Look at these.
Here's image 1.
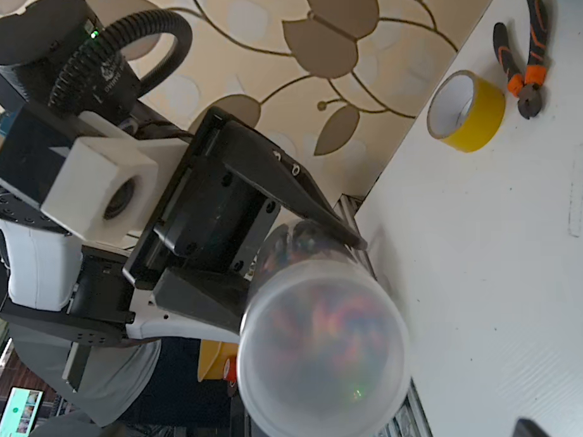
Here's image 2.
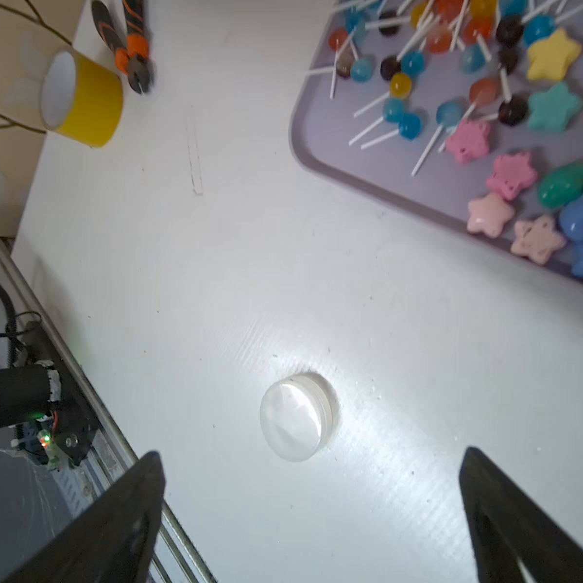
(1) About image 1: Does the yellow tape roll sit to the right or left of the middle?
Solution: Right.
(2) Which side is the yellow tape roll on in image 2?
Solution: Left.
